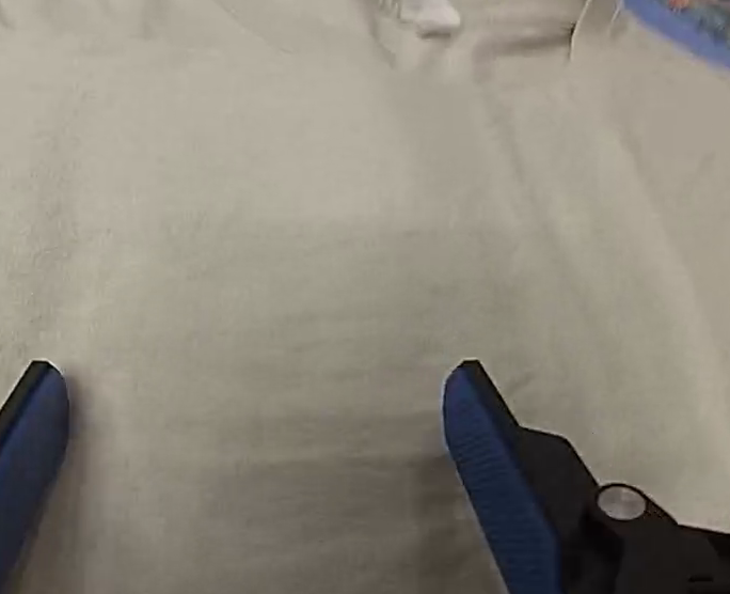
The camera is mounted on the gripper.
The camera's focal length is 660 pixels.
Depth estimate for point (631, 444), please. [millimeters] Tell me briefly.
148 mm.

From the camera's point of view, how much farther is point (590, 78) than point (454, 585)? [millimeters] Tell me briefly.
Depth difference is 119 mm.

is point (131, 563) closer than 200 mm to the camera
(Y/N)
Y

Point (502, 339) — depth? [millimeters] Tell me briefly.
It's about 150 mm away.

